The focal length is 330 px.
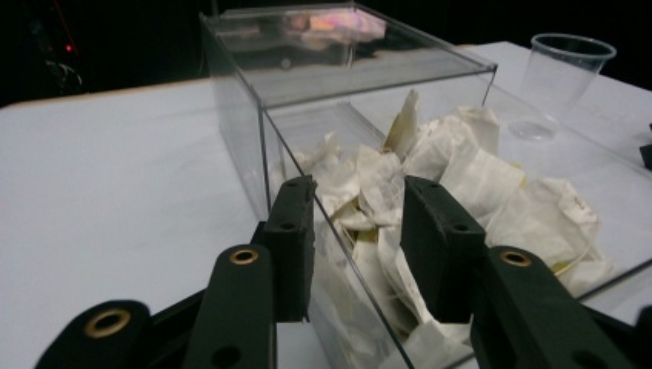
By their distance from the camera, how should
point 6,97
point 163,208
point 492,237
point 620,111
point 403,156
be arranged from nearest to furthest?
point 492,237 → point 403,156 → point 163,208 → point 620,111 → point 6,97

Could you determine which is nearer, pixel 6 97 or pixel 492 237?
pixel 492 237

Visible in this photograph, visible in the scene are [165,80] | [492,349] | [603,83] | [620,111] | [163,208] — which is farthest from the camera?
[165,80]

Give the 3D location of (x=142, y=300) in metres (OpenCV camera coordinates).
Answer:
(-0.110, 0.069, 0.199)

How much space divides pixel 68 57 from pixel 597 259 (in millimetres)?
2018

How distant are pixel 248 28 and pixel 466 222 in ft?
0.95

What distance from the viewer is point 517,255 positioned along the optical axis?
69 mm

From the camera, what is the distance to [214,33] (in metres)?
0.24

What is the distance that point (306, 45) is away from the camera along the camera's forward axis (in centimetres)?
33.2

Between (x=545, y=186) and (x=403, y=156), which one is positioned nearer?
(x=545, y=186)

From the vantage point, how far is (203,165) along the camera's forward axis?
0.30 metres

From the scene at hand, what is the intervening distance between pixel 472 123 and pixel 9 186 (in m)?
0.36

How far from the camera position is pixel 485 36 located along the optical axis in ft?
4.54

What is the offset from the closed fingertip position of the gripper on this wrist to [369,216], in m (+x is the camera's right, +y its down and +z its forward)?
(0.014, 0.009, 0.065)

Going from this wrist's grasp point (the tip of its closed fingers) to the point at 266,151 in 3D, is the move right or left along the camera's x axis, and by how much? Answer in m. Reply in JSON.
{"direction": "left", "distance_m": 0.040}

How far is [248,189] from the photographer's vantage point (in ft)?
0.88

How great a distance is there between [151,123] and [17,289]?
0.20m

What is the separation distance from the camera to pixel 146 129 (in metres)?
0.35

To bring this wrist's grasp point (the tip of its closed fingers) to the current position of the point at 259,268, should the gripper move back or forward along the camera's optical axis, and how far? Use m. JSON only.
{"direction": "back", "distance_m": 0.049}

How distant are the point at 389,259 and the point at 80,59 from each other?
200.5cm

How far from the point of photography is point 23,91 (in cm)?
112.3

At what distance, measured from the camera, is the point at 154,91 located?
41.8 centimetres

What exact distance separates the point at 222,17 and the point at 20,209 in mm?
222

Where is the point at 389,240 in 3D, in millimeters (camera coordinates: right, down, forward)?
(30, 27, 159)

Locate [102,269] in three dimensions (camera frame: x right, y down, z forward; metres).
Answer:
(-0.144, 0.055, 0.214)

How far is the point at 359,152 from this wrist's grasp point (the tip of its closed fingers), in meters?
0.09

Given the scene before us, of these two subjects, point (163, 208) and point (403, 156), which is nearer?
point (403, 156)
